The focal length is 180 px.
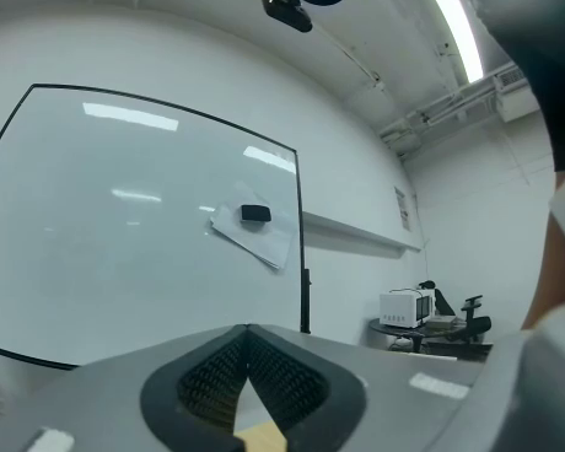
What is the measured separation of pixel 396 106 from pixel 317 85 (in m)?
1.20

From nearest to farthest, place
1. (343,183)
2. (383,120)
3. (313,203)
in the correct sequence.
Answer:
(313,203)
(343,183)
(383,120)

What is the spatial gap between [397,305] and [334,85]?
236.3 cm

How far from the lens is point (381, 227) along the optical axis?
1747 millimetres

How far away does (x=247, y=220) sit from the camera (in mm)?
635

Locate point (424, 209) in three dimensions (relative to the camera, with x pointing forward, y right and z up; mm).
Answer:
(2895, 2452, 310)

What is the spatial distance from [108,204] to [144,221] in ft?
0.38

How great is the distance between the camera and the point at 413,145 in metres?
2.91

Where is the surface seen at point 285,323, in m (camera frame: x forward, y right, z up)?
(0.635, 0.019, -0.360)

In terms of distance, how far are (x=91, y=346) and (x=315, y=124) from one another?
6.014 feet

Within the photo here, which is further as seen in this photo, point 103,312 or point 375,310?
point 375,310

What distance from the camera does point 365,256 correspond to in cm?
168.8

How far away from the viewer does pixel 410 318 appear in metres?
1.13

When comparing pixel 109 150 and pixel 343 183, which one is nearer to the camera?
pixel 109 150

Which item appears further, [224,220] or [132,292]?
[224,220]

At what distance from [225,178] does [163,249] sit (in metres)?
0.32

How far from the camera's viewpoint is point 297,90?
1.51 m

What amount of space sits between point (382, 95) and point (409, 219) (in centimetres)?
171.4

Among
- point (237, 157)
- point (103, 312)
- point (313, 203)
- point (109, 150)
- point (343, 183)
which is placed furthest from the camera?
point (343, 183)

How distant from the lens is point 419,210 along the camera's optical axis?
116.41 inches

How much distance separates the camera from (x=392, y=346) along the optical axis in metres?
1.66

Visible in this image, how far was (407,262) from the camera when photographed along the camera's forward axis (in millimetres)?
2428

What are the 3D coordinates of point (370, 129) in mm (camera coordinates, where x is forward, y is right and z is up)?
(2487, 1295, 1391)
